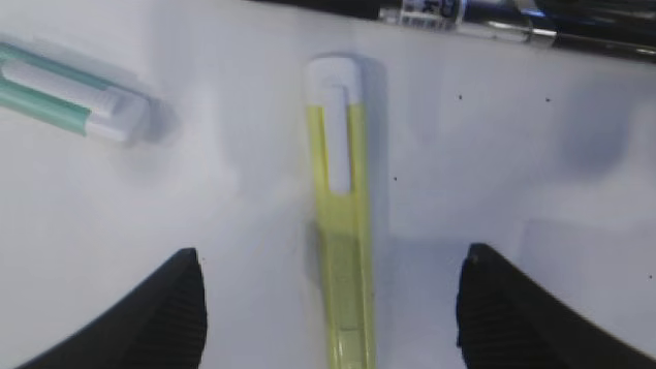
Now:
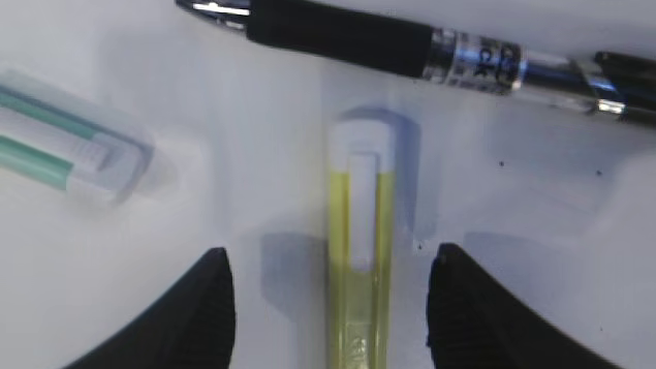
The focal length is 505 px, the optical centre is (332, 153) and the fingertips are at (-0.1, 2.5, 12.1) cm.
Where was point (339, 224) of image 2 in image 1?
[318, 153]
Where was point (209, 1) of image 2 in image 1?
out of view
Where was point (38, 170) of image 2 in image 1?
[61, 116]
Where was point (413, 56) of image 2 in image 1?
[369, 0]
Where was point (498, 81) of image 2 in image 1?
[443, 15]
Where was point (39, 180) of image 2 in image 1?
[62, 126]
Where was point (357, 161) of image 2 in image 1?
[328, 93]
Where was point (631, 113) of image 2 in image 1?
[563, 39]
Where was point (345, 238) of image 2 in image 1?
[324, 164]
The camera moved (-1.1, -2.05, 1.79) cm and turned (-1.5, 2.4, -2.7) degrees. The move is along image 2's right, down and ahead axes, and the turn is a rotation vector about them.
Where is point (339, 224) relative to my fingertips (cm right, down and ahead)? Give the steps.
In image 1: (318, 153)
Lens distortion: small
Without the rotation = (318, 153) rotated by (1.5, -2.4, 2.7) degrees = (297, 139)
Shift in y = 139 - 224 = -85 px
Pixels from centre = 139 - 153 = -14 px
Depth = (focal length · move down - pixels from centre · move ahead) / shift = (505 · (-2.05) - (-14) · 1.79) / (-85) = (-1035.25 - (-25.06)) / (-85) = -1010.19 / (-85) = 11.9 cm
Right of the camera = (x - centre x) · depth / focal length = (339 - 332) · 11.9 / 505 = 0.2 cm
Down from the camera = (y - centre y) · depth / focal length = (224 - 153) · 11.9 / 505 = 1.7 cm
Offset = (right, down, depth) - fingertips = (0.2, 1.7, 11.9) - (-0.1, 2.5, 12.1) = (0.3, -0.8, -0.2) cm
Between the fingers? yes
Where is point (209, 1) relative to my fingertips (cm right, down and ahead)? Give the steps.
In image 1: out of view, so can't triangulate
Depth ≈ 10.5 cm
Right of the camera = (x - centre x) · depth / focal length = (209 - 332) · 10.5 / 505 = -2.6 cm
Down from the camera = (y - centre y) · depth / focal length = (1 - 153) · 10.5 / 505 = -3.2 cm
Offset = (right, down, depth) - fingertips = (-2.6, -3.2, 10.5) - (-0.1, 2.5, 12.1) = (-2.5, -5.7, -1.6) cm
Between the fingers? no
